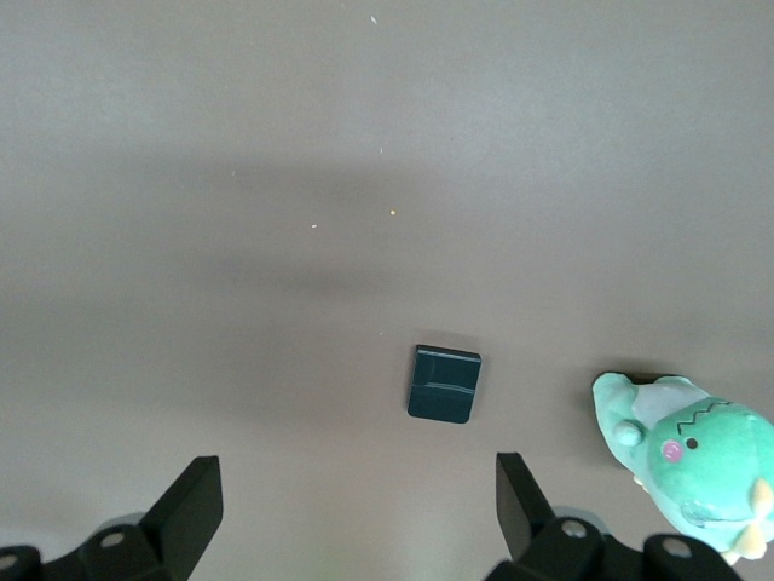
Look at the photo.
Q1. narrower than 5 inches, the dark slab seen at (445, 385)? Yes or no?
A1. Yes

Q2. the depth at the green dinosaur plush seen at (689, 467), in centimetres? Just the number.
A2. 36.4

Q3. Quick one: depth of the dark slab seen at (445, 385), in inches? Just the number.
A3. 20.6

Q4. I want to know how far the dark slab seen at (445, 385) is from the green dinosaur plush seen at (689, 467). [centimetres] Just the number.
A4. 23.7

